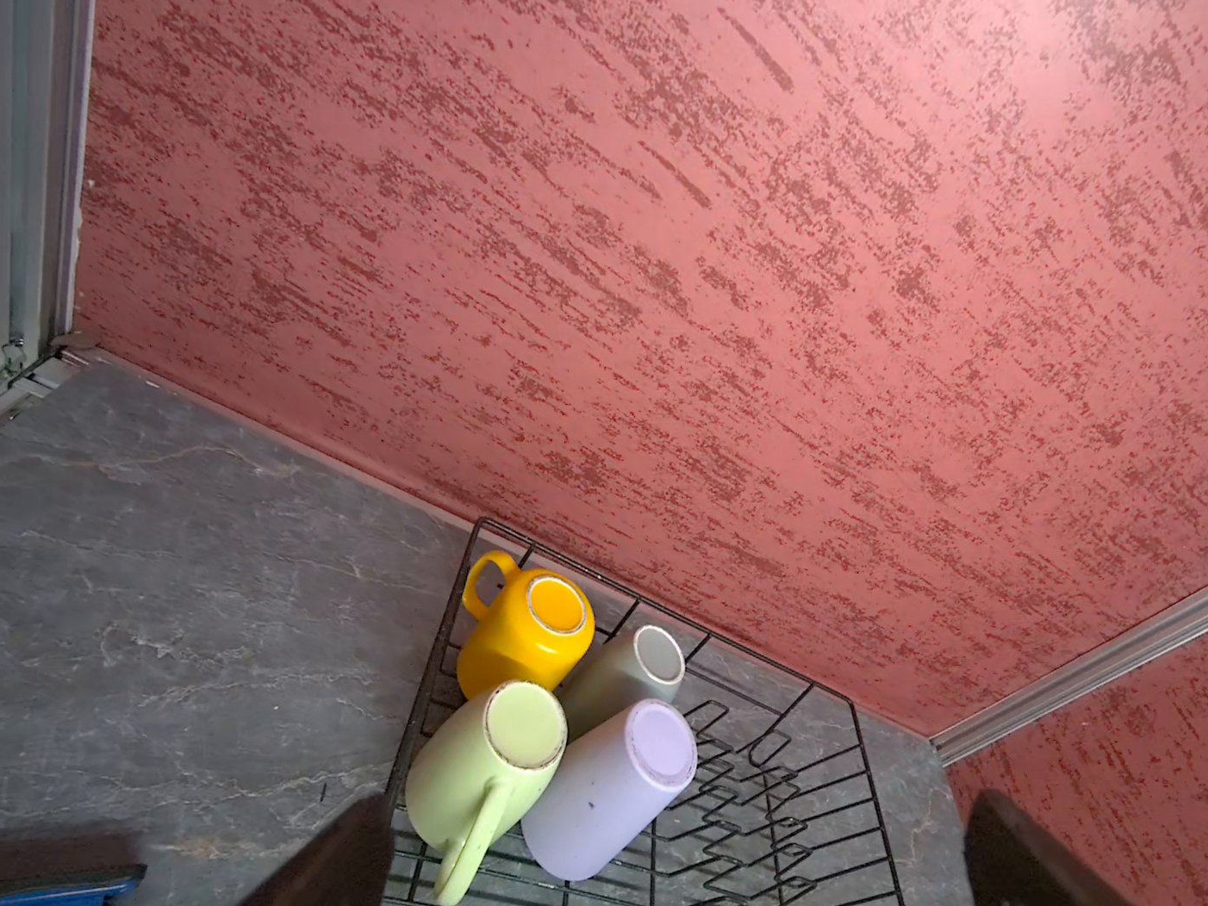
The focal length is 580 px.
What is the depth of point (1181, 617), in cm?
76.0
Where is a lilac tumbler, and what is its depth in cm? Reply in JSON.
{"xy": [629, 766], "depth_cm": 37.5}
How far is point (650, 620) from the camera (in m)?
0.693
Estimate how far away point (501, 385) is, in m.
0.531
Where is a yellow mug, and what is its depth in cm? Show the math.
Pixel: (532, 636)
Endpoints: (477, 624), (593, 634)
Size in the image = sqrt((593 - 477)**2 + (634 - 624)**2) = 116 px
Actual size ~ 8.8 cm
Depth = focal length * actual size / size in the image = 580 * 8.8 / 116 = 44.0 cm
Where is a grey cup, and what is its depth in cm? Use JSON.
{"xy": [635, 668], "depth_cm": 46.2}
